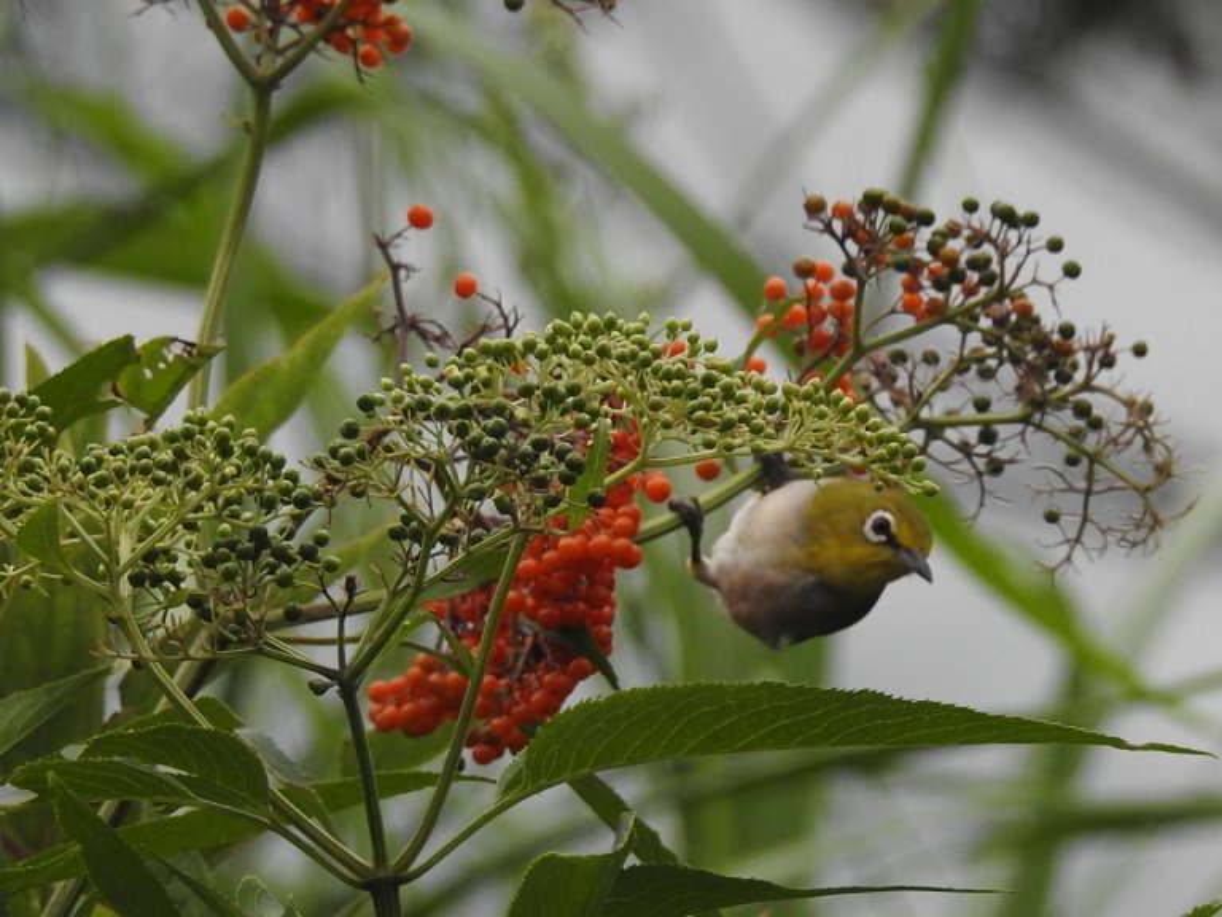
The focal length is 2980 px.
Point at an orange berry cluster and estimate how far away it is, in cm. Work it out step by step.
Position in the image: (530, 629)
Endpoints: (428, 733), (667, 478)
Size in the image = √((667 - 428)² + (733 - 478)²) = 349 px
Physical size ≈ 6.9 cm
Depth = focal length × physical size / size in the image = 2980 × 6.9 / 349 = 58.9 cm
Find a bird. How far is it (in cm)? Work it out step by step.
Position in the image: (810, 554)
Endpoints: (692, 575), (931, 532)
Size in the image = √((931 - 692)² + (575 - 532)²) = 243 px
Physical size ≈ 5.6 cm
Depth = focal length × physical size / size in the image = 2980 × 5.6 / 243 = 68.7 cm
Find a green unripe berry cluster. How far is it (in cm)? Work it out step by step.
Position in the image: (578, 416)
Endpoints: (328, 446), (904, 437)
Size in the image = √((904 - 328)² + (446 - 437)²) = 576 px
Physical size ≈ 9.7 cm
Depth = focal length × physical size / size in the image = 2980 × 9.7 / 576 = 50.2 cm
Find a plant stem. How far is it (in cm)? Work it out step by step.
Position in the image: (467, 709)
Endpoints: (401, 877), (522, 532)
Size in the image = √((522 - 401)² + (877 - 532)²) = 366 px
Physical size ≈ 6.1 cm
Depth = focal length × physical size / size in the image = 2980 × 6.1 / 366 = 49.7 cm
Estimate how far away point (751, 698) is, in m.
0.485
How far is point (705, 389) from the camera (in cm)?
50.9
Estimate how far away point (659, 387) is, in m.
0.508
